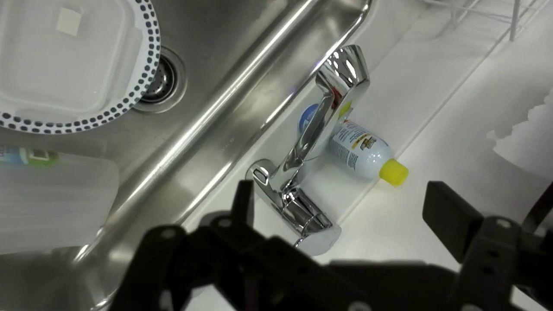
From where this photo was taken, how far away is point (x=357, y=195) in centimeters? Answer in JSON.
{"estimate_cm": 52}
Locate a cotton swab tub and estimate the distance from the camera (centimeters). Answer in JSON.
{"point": null, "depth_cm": null}
Give a pixel on a dot-rimmed plate, and its distance along the optical axis in centimeters. Answer in JSON.
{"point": [151, 52], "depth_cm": 48}
Find the sink and give the pixel. Answer in JSON.
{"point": [208, 125]}
From the camera's point of view, is point (x=15, y=282) more than 100 cm away? Answer in JSON.
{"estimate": false}
